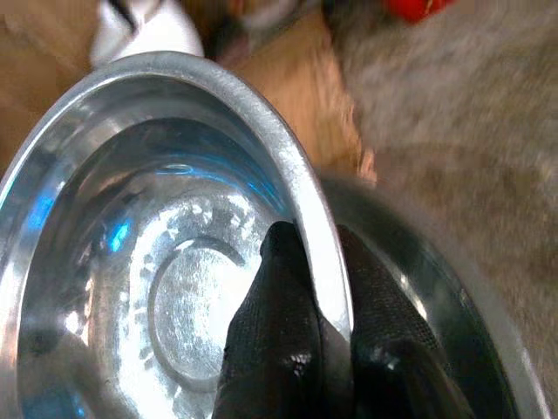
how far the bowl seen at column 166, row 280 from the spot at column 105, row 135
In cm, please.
around 6 centimetres
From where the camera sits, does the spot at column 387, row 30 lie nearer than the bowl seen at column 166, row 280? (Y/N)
N
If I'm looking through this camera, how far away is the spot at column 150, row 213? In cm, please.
around 15 centimetres
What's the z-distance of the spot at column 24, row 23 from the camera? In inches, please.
around 17 inches
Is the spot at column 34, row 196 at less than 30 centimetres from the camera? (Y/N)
Y
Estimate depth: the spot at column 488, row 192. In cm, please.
around 17 centimetres
